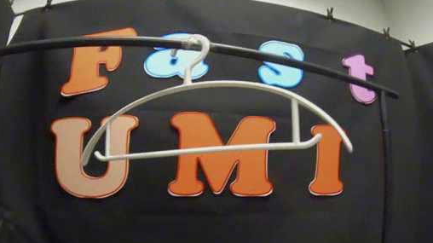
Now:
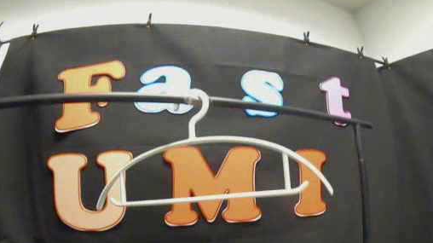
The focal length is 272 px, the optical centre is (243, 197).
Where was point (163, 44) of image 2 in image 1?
[179, 13]
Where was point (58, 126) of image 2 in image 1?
[64, 90]
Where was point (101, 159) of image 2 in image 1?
[105, 122]
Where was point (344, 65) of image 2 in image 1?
[369, 43]
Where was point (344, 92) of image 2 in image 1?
[368, 70]
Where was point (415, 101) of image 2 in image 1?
out of view
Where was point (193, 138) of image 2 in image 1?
[191, 81]
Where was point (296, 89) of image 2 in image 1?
[318, 63]
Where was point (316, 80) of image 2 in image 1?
[339, 55]
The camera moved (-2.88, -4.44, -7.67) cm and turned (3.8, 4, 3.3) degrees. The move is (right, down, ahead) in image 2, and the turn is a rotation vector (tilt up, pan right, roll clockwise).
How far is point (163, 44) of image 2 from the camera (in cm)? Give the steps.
In image 1: (179, 13)
Lens distortion: too large to triangulate
Depth: about 101.6 cm
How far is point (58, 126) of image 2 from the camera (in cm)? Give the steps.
In image 1: (64, 90)
Lens distortion: too large to triangulate
Depth: about 82.0 cm
